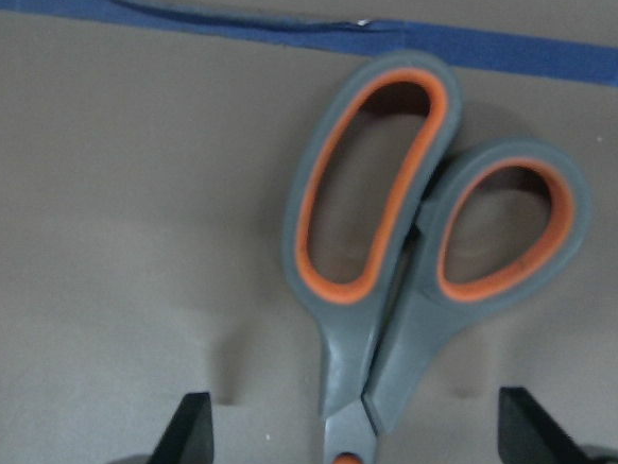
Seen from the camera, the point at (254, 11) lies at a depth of 0.129 m.
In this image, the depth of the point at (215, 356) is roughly 0.150 m.
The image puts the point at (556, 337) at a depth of 0.147 m.
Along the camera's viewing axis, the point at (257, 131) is 0.135 m out.
